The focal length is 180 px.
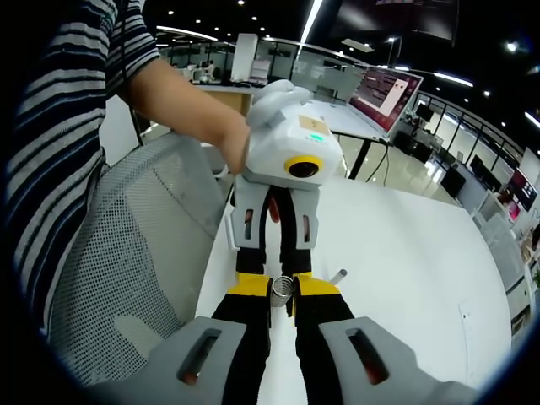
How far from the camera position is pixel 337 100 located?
4.708m

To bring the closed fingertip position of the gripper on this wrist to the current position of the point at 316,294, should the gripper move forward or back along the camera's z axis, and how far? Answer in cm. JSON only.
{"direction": "back", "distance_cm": 4.3}

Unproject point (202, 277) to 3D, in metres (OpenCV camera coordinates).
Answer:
(-0.125, 0.130, 0.262)

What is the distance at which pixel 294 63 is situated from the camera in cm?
427.7

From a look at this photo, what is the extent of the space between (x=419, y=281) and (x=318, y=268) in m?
0.253

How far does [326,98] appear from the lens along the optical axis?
15.448ft

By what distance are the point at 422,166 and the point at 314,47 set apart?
183.92 inches

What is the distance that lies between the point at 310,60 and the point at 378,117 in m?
5.412

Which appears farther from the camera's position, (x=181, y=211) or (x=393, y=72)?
(x=393, y=72)

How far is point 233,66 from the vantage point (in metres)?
4.246

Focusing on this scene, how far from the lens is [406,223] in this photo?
0.412 metres

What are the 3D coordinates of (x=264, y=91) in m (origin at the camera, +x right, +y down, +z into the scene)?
(-0.009, -0.082, 0.118)

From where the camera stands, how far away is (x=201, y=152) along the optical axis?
0.948ft

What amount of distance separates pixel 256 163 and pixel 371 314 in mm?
288

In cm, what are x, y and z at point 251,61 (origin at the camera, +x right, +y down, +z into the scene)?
(-75.8, -422.8, 422.1)

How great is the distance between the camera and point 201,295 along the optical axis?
212 mm

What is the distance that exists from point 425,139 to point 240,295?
228.33 inches

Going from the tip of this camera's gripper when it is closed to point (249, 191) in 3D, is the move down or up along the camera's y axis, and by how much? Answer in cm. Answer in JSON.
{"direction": "up", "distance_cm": 6.9}

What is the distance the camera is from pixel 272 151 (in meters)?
0.118

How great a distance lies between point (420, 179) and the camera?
2999 mm

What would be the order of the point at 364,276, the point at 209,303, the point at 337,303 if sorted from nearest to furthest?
the point at 337,303 → the point at 209,303 → the point at 364,276

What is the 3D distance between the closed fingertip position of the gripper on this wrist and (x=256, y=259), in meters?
0.031

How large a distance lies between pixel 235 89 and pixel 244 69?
13.111 ft

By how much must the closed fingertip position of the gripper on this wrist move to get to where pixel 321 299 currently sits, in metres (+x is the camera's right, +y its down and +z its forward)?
(0.018, -0.012, -0.048)

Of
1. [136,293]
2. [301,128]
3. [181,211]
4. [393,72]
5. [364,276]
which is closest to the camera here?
[301,128]

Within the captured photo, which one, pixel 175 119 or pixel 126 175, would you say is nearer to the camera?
pixel 126 175

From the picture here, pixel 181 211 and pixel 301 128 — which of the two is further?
pixel 181 211
